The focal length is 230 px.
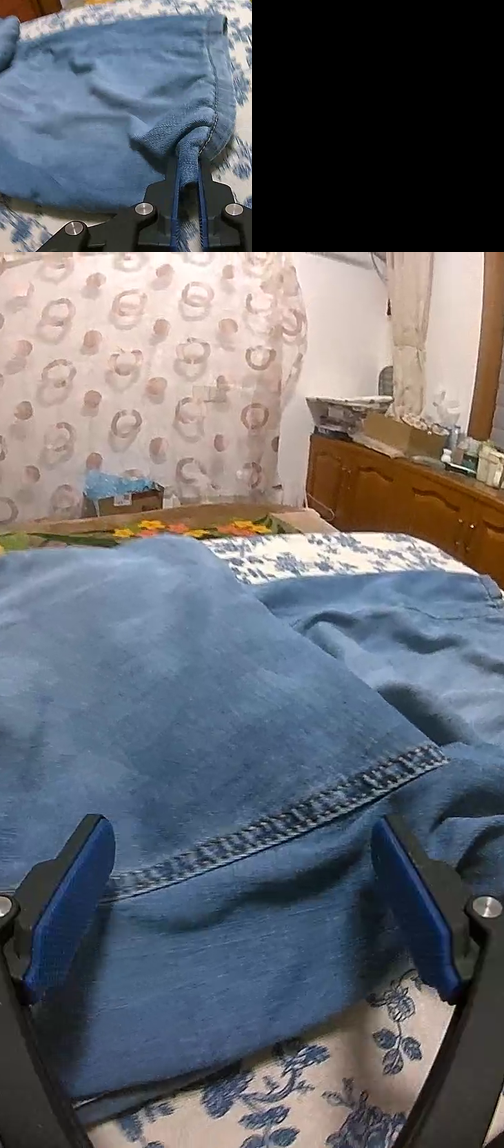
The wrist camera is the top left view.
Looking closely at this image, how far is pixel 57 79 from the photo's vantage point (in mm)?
256

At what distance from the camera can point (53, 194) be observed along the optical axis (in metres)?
0.168

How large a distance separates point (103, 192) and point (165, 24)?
8.08 inches

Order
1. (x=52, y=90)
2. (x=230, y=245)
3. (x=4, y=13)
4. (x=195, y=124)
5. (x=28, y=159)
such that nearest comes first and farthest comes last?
(x=230, y=245) → (x=195, y=124) → (x=28, y=159) → (x=52, y=90) → (x=4, y=13)

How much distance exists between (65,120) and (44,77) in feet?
0.296

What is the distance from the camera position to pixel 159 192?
9.8 cm

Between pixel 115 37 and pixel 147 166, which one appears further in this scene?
pixel 115 37

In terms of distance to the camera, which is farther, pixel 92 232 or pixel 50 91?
pixel 50 91

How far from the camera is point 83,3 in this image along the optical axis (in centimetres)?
132.8

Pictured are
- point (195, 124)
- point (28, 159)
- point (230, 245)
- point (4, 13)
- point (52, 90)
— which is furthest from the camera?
point (4, 13)

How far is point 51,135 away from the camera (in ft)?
0.662

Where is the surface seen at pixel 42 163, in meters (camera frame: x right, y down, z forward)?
(-0.070, 0.031, 0.182)

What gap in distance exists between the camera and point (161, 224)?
0.079m

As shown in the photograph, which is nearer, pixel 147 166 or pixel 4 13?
pixel 147 166

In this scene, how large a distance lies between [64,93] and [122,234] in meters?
0.183

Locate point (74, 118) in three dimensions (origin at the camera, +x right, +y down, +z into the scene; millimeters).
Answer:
(-46, -6, 205)

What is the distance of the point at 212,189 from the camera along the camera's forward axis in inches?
3.68

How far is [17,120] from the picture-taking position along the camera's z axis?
22.2cm

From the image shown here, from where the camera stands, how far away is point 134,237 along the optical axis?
0.073m

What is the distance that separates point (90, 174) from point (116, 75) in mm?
104

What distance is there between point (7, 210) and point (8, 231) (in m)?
0.022

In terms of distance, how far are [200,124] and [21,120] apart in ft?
0.565

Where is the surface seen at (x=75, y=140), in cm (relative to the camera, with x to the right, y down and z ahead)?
(-4.2, 1.2, 19.1)
